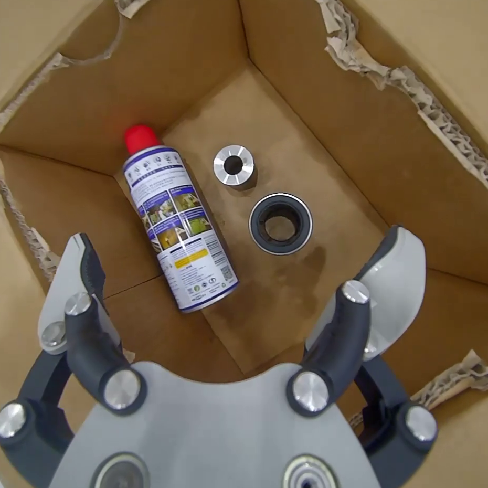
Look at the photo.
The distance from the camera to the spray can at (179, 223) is 23.0 centimeters.
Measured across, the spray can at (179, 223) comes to 5.9 centimeters.
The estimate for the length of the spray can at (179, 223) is 19.7 centimeters.
